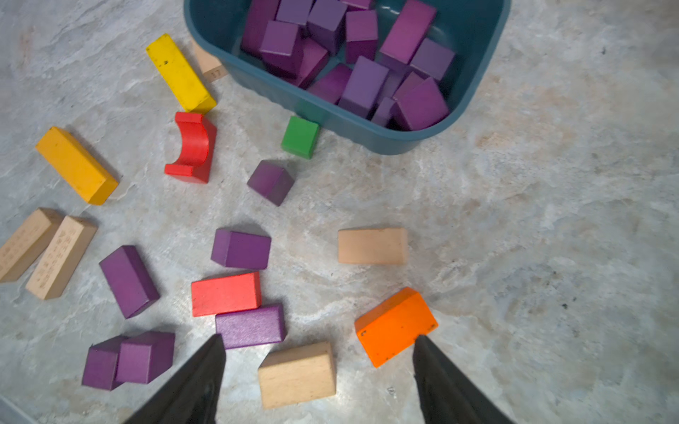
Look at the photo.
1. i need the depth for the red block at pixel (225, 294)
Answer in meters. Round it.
About 0.22 meters
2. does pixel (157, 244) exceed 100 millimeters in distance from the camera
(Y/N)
Y
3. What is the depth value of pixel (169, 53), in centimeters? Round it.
About 25 centimeters
